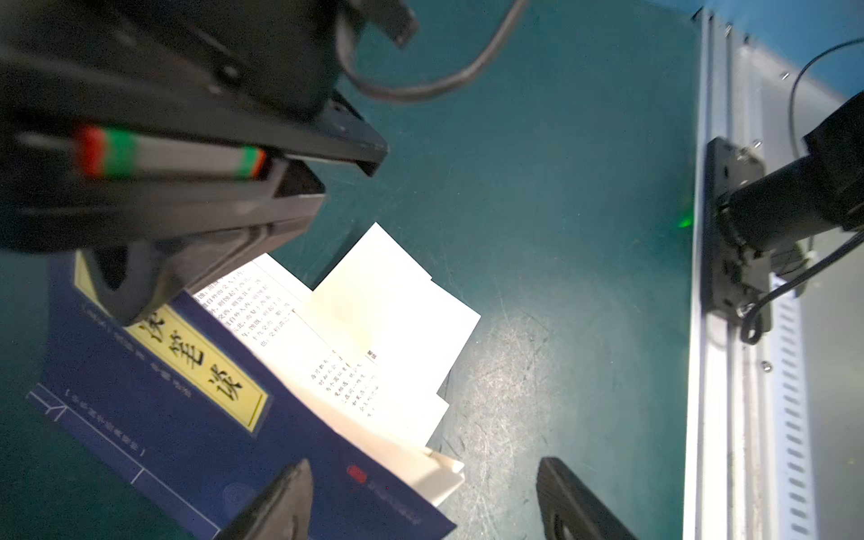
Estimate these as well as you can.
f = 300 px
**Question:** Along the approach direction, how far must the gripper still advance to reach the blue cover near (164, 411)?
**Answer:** 3.3 centimeters.

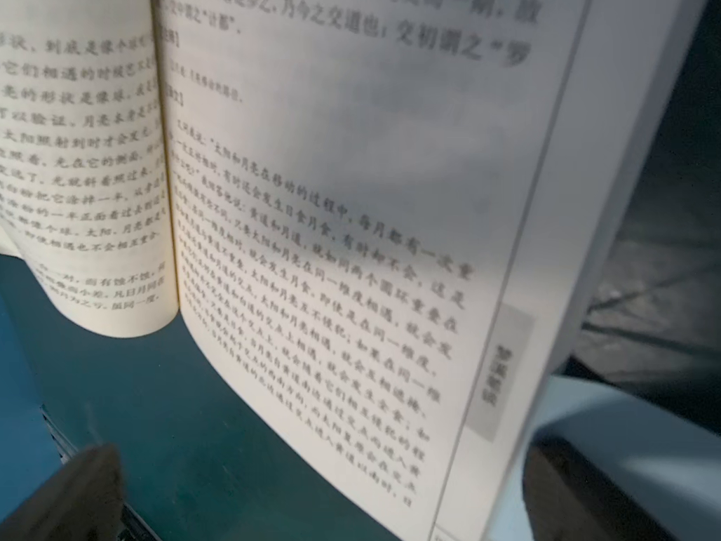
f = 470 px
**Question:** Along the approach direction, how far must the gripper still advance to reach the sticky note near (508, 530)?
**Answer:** 0.5 centimeters.

